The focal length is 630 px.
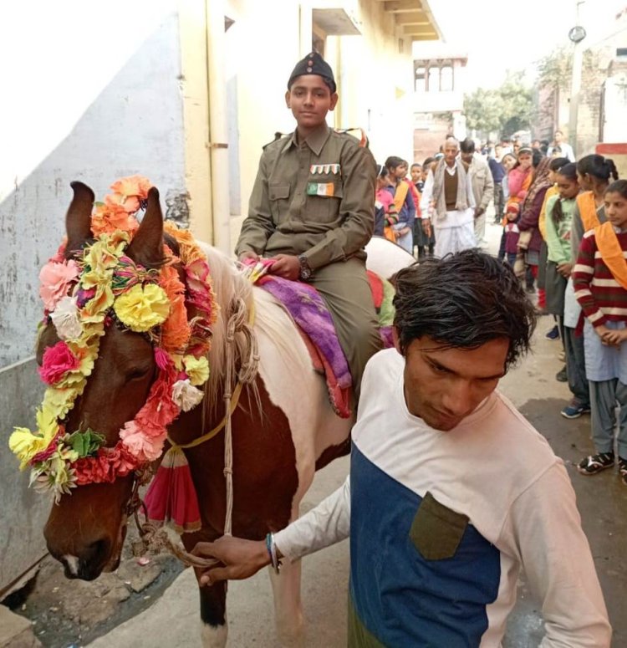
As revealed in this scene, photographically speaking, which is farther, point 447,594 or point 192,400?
point 192,400

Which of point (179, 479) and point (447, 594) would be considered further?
point (179, 479)

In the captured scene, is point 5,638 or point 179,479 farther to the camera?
point 5,638

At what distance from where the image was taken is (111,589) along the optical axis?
3348 millimetres

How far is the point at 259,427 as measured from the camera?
2312 millimetres

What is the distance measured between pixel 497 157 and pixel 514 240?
1095 cm

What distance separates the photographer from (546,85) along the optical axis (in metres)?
40.8

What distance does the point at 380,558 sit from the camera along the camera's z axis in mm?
1403

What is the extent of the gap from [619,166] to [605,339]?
476 centimetres

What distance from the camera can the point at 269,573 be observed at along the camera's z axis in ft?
9.92

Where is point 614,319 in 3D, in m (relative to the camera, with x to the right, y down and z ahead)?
(1.98, -0.03, 4.14)

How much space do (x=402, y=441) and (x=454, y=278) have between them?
389 millimetres

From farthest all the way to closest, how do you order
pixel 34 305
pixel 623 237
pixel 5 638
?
1. pixel 34 305
2. pixel 623 237
3. pixel 5 638

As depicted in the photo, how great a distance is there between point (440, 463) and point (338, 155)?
2057 mm

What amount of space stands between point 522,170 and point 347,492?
379 inches

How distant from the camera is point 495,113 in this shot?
53.0 m

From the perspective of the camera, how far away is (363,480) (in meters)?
1.47

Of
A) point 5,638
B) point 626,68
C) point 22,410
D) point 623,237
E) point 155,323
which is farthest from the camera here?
point 626,68

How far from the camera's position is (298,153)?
313cm

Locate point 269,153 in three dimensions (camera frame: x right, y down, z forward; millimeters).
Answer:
(-225, -874, 3230)

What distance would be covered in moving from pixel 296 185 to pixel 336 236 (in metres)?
0.39

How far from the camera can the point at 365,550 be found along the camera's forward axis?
145 cm

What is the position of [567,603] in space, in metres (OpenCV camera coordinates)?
(0.48, 0.53, 1.19)
